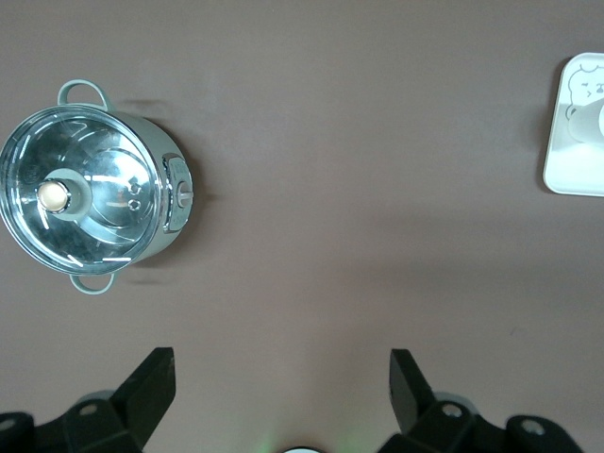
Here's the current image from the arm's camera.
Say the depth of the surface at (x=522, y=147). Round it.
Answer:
The surface at (x=522, y=147) lies at roughly 61 cm from the camera.
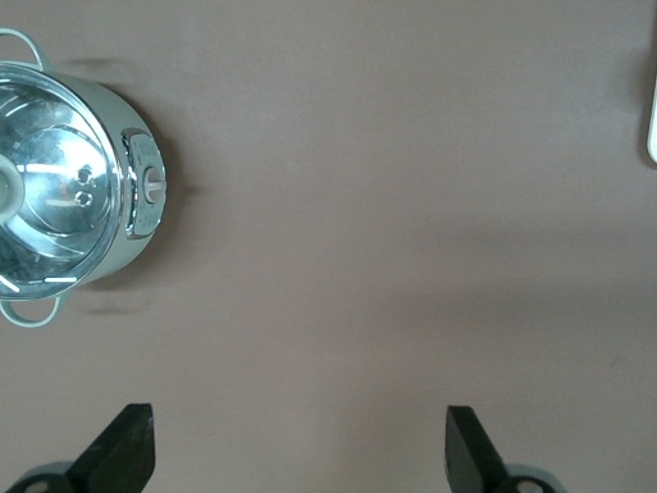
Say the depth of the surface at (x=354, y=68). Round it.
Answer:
The surface at (x=354, y=68) lies at roughly 60 cm from the camera.
